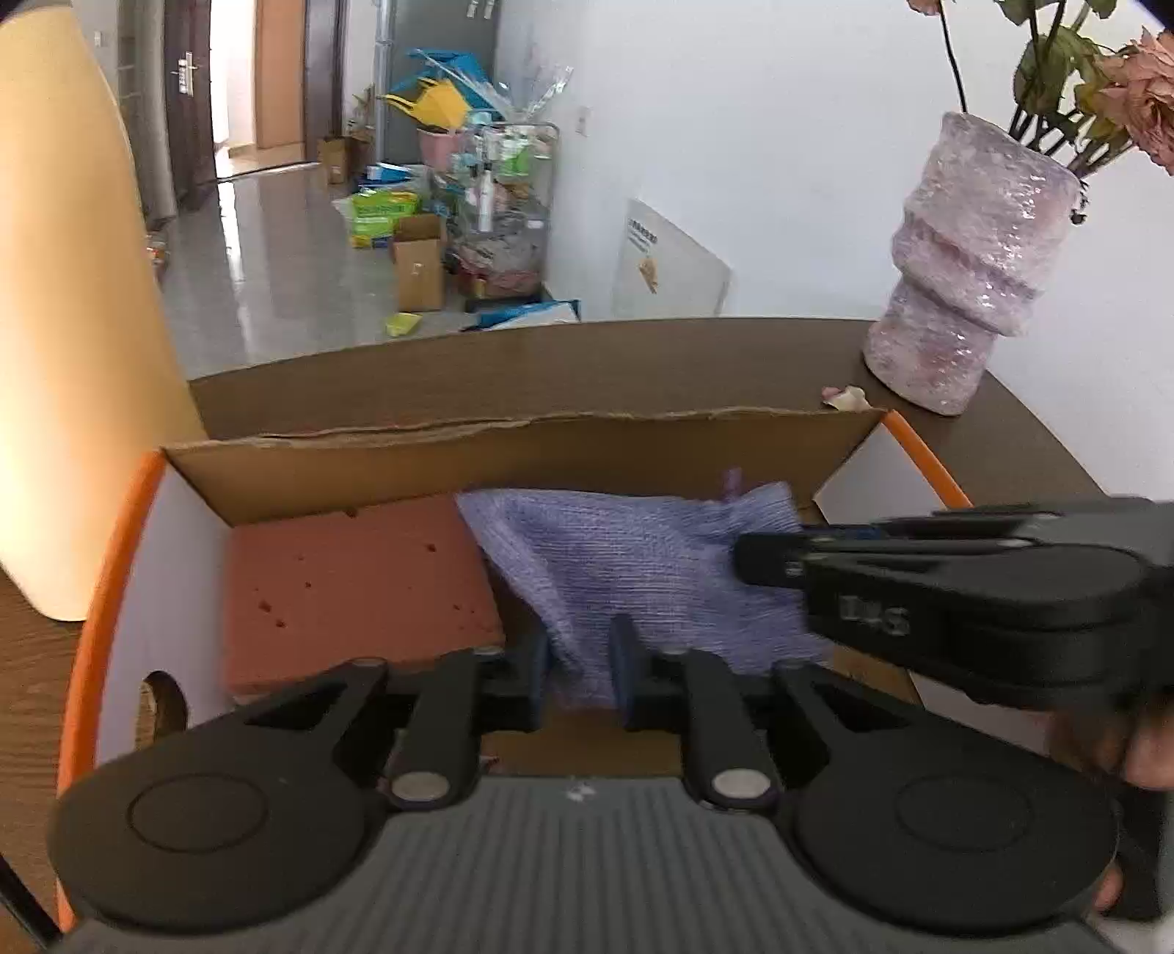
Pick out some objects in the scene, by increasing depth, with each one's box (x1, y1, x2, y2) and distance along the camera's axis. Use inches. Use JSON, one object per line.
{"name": "pink textured vase", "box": [864, 113, 1080, 415], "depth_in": 11.3}
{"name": "small brown box", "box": [391, 214, 445, 312], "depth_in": 65.3}
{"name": "yellow plastic dustpan", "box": [383, 79, 470, 130], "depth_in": 72.0}
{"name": "pink bucket", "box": [419, 129, 457, 172], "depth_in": 77.5}
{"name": "small brown box", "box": [344, 130, 371, 172], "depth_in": 110.4}
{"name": "small brown box", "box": [317, 138, 349, 185], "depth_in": 111.8}

